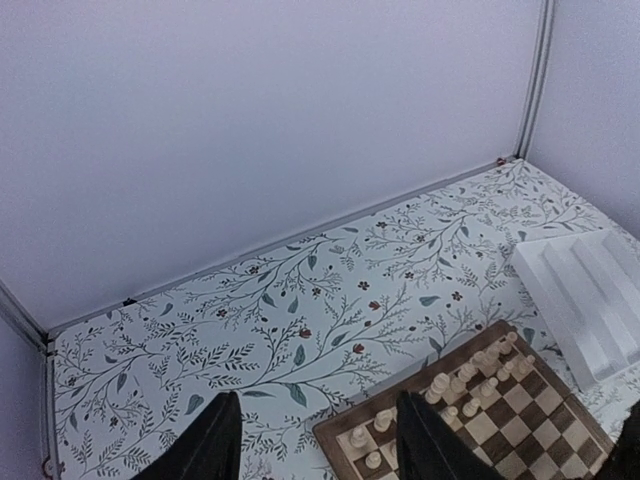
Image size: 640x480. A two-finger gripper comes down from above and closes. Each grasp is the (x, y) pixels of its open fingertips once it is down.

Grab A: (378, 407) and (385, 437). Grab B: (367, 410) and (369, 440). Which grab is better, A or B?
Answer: A

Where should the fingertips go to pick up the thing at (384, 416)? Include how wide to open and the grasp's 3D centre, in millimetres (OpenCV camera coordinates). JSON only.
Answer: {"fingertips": [[364, 424], [399, 420]], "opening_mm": 37, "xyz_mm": [67, 195, 316]}

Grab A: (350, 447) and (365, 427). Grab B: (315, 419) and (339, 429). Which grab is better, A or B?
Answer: A

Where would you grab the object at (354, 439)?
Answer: [[337, 429], [380, 446]]

